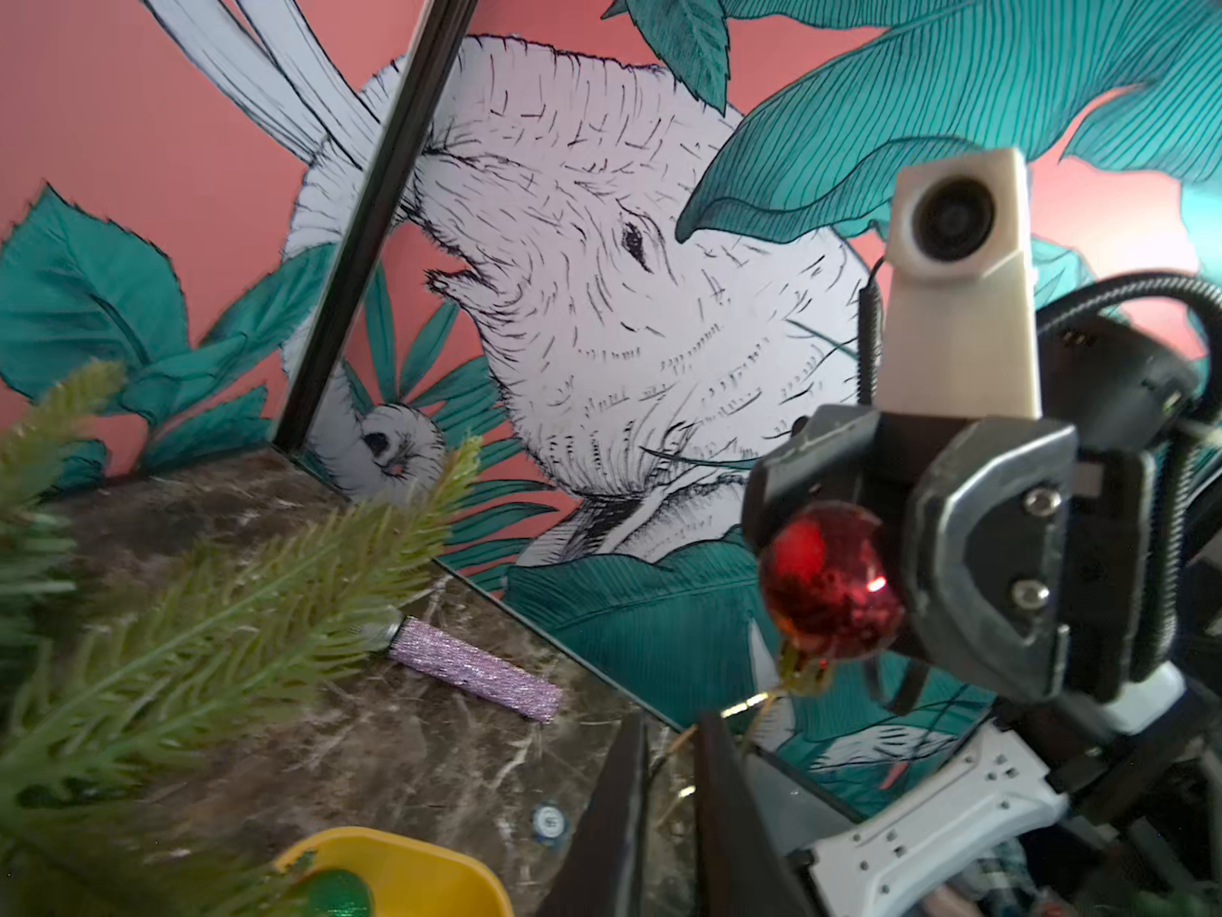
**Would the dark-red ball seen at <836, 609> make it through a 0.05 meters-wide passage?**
Yes.

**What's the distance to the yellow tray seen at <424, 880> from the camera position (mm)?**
356

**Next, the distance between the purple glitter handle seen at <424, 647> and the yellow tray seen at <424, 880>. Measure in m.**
0.210

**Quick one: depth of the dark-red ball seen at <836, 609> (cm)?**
8.5

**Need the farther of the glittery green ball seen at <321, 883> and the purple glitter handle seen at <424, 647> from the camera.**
purple glitter handle

